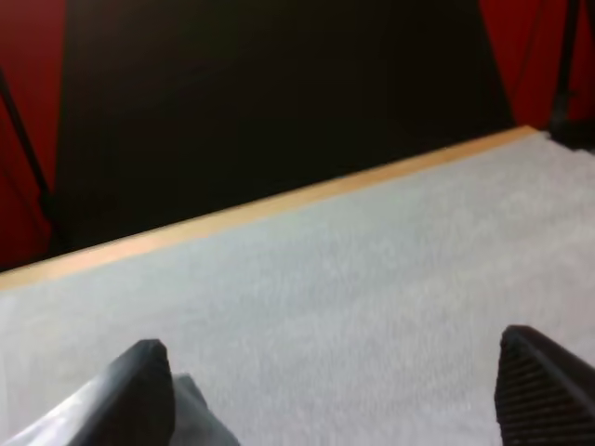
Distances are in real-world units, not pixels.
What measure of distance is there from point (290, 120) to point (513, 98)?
56.5cm

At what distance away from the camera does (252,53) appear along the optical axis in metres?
1.249

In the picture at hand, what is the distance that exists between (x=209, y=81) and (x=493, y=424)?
99.2cm

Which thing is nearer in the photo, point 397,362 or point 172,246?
point 397,362

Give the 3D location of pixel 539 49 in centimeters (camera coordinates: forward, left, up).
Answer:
(136.7, -54.9, 43.9)

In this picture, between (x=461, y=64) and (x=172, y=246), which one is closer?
(x=172, y=246)

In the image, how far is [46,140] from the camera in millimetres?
1286

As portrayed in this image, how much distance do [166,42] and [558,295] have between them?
0.948m

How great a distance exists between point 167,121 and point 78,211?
1.035ft

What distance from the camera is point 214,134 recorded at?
1.316m

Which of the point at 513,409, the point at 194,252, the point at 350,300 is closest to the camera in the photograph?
the point at 513,409

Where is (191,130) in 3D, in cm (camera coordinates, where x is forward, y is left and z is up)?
(130.7, 27.2, 23.6)

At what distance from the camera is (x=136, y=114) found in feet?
4.198

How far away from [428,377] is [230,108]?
2.968ft

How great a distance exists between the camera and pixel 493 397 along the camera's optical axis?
52.5 cm

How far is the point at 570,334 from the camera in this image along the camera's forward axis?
578 millimetres

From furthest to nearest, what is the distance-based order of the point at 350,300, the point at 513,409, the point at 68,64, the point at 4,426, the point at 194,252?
the point at 68,64 > the point at 194,252 > the point at 350,300 > the point at 4,426 > the point at 513,409

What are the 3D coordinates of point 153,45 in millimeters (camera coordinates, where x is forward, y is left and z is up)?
(1211, 332, 399)

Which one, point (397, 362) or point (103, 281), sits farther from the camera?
point (103, 281)

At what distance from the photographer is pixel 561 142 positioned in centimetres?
93.8

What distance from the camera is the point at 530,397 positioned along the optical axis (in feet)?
0.289

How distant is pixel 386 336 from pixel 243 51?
2.767 ft

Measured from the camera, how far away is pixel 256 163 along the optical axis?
1357mm
